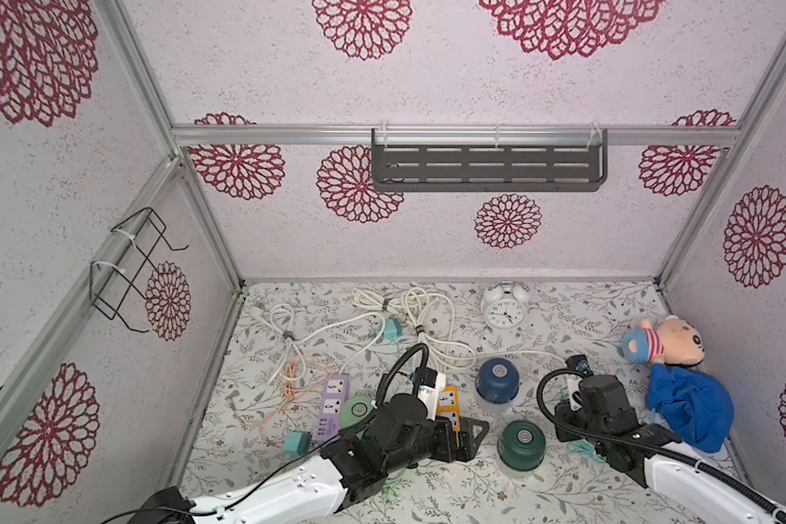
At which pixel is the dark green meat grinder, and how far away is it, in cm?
(520, 448), 82.0 cm
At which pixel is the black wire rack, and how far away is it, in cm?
(129, 278), 78.3 cm
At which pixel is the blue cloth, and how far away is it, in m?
(695, 402), 0.942 m
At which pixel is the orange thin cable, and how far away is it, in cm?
(301, 374), 104.6 cm
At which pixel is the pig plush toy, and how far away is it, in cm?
(674, 340), 101.1 cm
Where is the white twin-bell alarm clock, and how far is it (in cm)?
(505, 310), 108.4 cm
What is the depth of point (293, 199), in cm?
108.4
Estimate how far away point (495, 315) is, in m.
1.09
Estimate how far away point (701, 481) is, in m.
0.53
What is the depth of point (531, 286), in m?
1.24
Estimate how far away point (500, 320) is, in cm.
110.4
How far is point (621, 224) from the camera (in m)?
1.15
